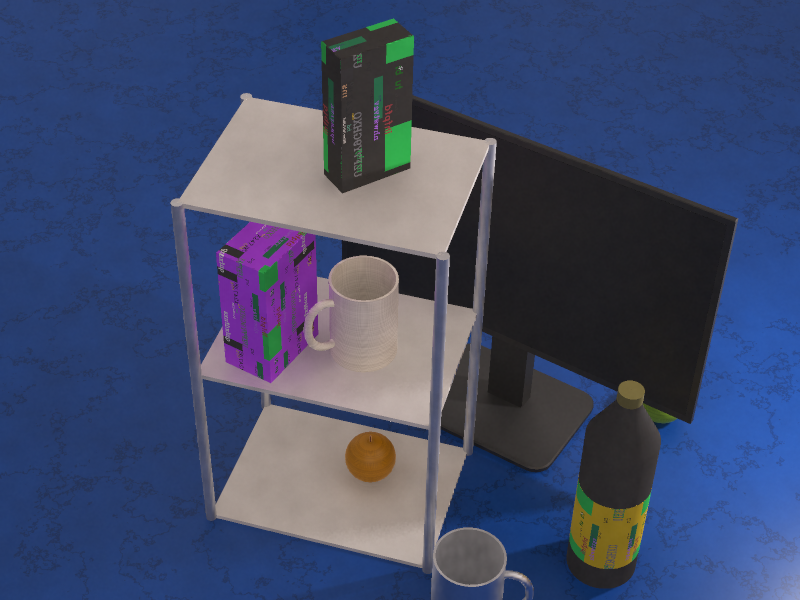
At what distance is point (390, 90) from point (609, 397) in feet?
2.39

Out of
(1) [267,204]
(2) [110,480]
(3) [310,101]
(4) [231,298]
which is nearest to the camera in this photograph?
(1) [267,204]

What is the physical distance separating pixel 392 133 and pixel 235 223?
83.5 centimetres

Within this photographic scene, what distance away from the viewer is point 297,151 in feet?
5.26

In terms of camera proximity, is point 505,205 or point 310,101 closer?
point 505,205

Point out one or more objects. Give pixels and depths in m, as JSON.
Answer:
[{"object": "bottle", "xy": [613, 490], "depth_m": 1.685}, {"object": "monitor", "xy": [571, 291], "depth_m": 1.824}]

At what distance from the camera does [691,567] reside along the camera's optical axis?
183.7 cm

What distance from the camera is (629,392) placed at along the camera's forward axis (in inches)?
64.18

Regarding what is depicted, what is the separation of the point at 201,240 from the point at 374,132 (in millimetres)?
831

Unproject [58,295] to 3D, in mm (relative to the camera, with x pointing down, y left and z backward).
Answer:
(-7, 518, -2194)

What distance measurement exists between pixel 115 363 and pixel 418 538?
21.15 inches

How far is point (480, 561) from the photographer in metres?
1.78

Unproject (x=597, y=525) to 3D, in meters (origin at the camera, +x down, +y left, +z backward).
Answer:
(0.270, -0.237, -1.735)

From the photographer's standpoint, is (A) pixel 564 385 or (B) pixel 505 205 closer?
(B) pixel 505 205

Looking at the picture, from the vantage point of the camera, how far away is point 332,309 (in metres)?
1.67

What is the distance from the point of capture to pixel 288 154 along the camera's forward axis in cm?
159.9

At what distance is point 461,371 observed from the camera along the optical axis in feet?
6.81

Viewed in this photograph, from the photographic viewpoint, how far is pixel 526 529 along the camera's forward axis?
73.91 inches
